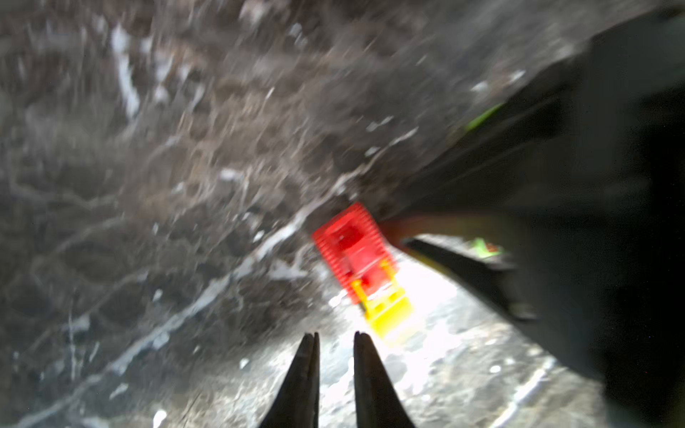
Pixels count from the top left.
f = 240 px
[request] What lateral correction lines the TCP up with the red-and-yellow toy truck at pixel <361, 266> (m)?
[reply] Right 0.013 m.
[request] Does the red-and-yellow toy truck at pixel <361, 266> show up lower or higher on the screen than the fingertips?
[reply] Higher.
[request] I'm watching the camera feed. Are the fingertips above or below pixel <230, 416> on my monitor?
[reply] Above.
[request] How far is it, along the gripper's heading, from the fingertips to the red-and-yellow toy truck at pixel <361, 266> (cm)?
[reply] ~3.7 cm.
